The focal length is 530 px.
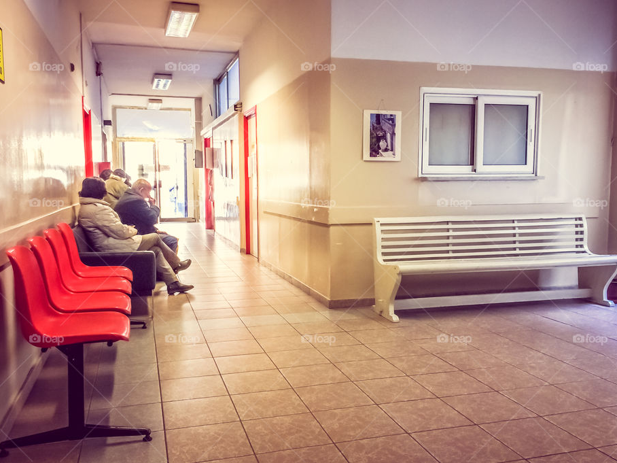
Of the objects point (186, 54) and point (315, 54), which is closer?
point (315, 54)

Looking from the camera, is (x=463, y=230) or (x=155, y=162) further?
(x=155, y=162)

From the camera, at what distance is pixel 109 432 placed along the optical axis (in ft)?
8.21

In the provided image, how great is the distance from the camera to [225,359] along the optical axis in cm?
362

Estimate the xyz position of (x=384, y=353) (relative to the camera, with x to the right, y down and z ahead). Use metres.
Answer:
(0.53, 0.86, 3.76)

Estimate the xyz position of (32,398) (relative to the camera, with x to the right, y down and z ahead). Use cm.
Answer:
(-154, 93, 296)

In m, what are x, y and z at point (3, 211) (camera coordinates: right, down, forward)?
(-1.49, -0.10, 2.60)

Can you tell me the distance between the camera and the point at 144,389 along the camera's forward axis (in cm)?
310

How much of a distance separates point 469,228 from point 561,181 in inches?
47.4

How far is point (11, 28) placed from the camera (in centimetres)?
286

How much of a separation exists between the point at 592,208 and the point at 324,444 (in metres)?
4.51

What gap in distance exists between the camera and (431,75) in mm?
5070

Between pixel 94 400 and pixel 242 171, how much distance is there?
6.17 meters

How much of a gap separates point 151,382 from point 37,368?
0.73 meters

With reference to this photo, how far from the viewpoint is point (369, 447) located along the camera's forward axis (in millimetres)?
2418

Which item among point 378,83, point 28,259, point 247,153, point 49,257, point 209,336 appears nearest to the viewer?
point 28,259

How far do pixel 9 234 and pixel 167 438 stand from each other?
1.25 meters

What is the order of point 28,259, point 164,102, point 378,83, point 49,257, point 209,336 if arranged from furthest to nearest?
point 164,102, point 378,83, point 209,336, point 49,257, point 28,259

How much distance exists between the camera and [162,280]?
5.64 metres

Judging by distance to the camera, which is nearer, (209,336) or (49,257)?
(49,257)

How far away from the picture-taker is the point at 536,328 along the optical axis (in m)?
4.42

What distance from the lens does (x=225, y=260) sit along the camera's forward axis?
8.04m

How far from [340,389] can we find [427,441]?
71 cm
